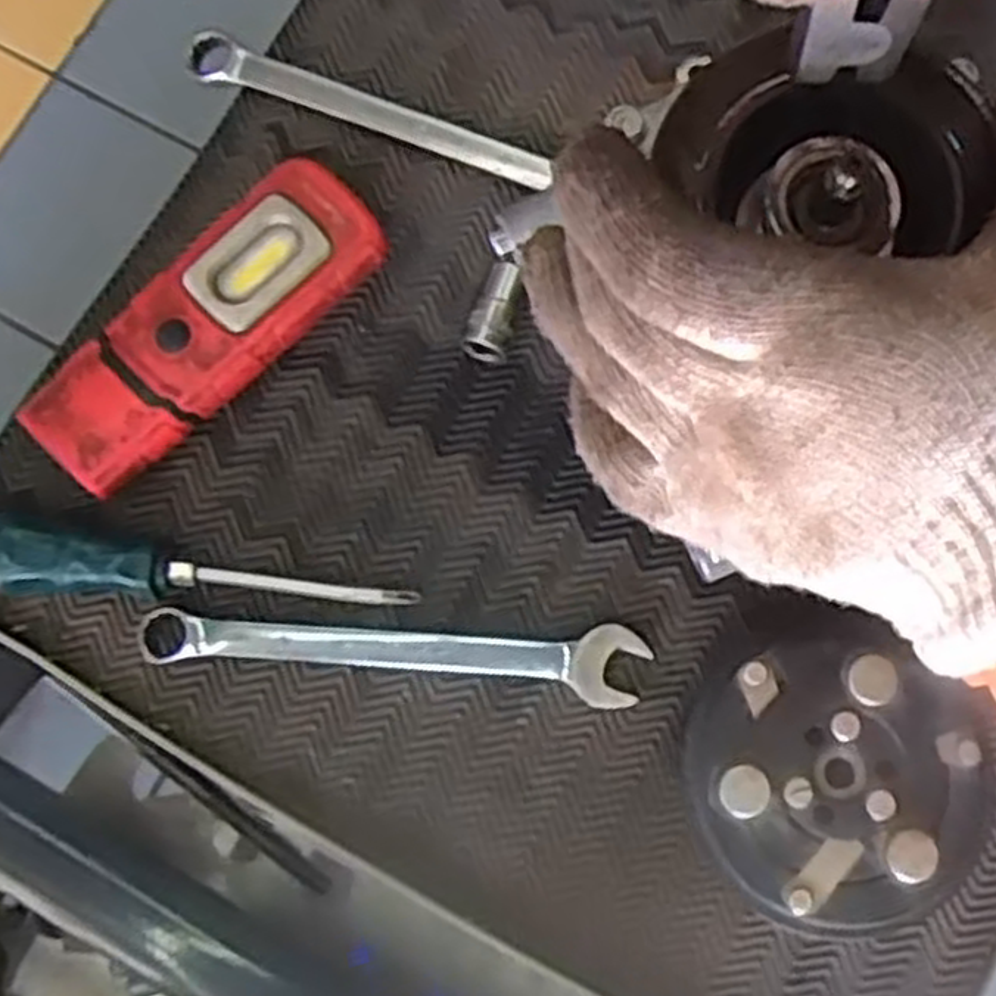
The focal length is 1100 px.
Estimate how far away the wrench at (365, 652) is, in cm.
44.4
